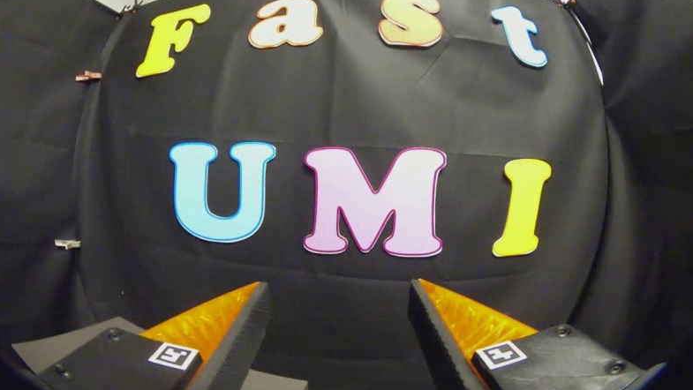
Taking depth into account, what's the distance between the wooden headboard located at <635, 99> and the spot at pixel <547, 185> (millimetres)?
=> No wooden headboard visible
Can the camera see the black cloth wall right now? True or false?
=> True
